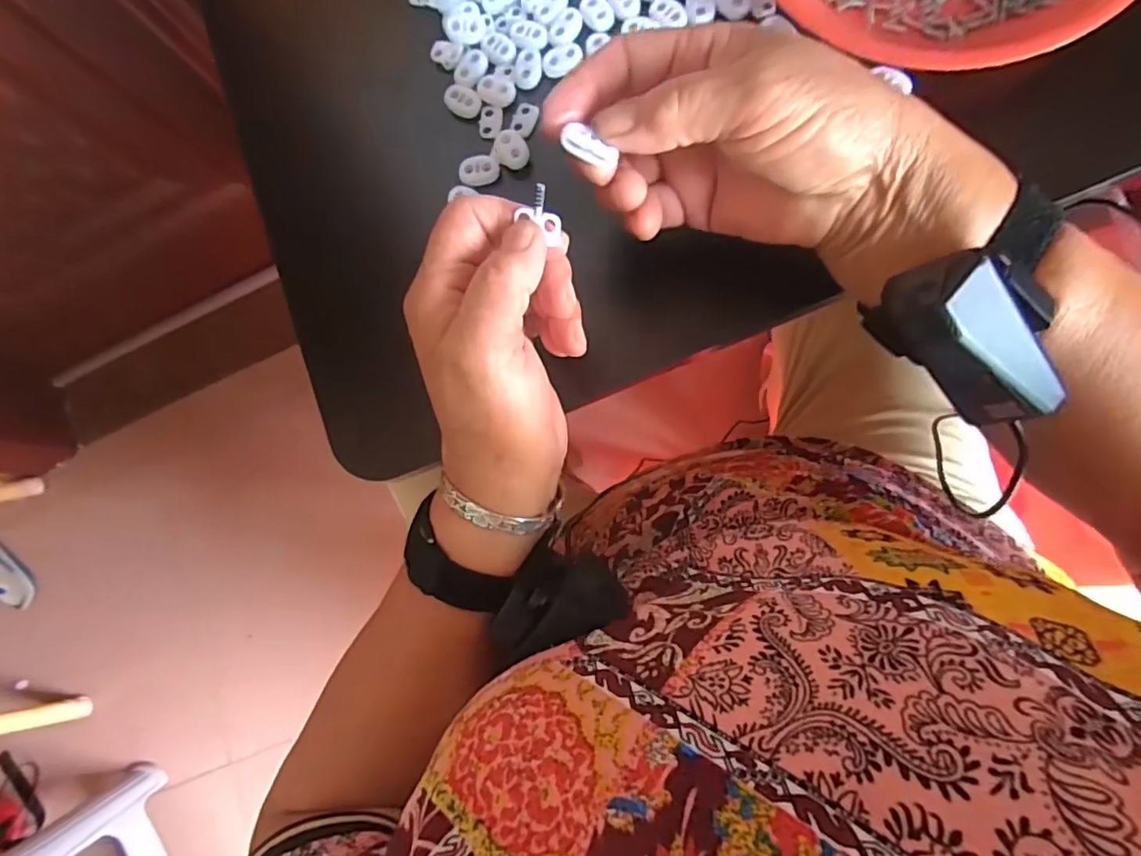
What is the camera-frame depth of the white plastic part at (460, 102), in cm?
32.9
